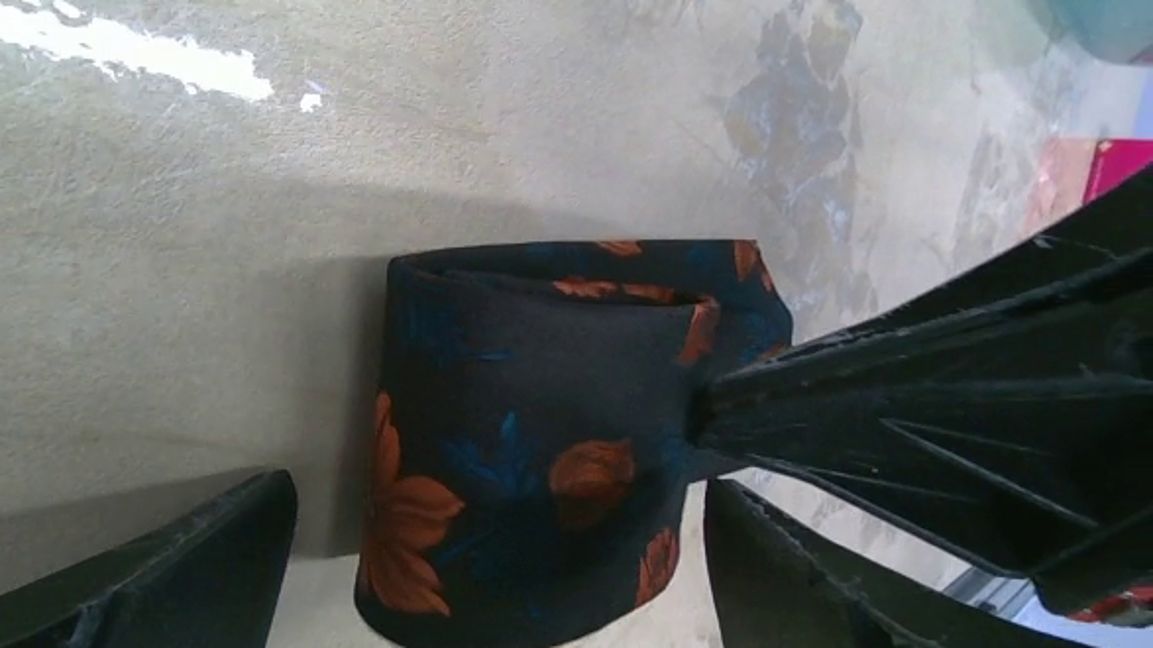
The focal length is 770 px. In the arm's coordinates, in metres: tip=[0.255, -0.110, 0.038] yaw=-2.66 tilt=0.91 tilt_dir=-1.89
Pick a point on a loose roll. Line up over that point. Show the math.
Loose roll: at (525, 456)
Spot straight below the gripper: (494, 490)
Gap right in the image ≈ -0.002 m
Gap up in the image ≈ 0.010 m
Image right, in the arm's axes = (cos(yaw), sin(yaw)) = (cos(-2.66), sin(-2.66)) = (-0.886, -0.463)
Image up, in the arm's axes = (-sin(yaw), cos(yaw)) = (0.463, -0.886)
Move = gap right × image right + gap up × image up = -0.002 × (-0.886, -0.463) + 0.010 × (0.463, -0.886) = (0.006, -0.008) m
Target = tip + move = (0.255, -0.110) + (0.006, -0.008) = (0.261, -0.118) m
Length of the move = √(0.006² + (-0.008)²) = 0.010 m
Lined up to begin with (within 0.02 m)? 0.010 < 0.02, so yes
